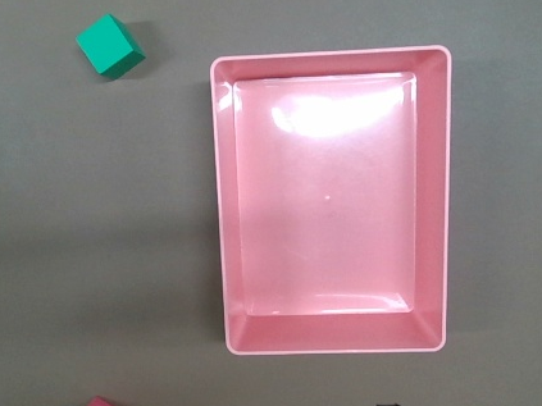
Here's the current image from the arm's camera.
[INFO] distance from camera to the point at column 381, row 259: 62.4 centimetres
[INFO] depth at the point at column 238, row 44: 60.2 centimetres
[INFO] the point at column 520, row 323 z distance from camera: 62.6 centimetres
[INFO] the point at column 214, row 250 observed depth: 63.4 centimetres
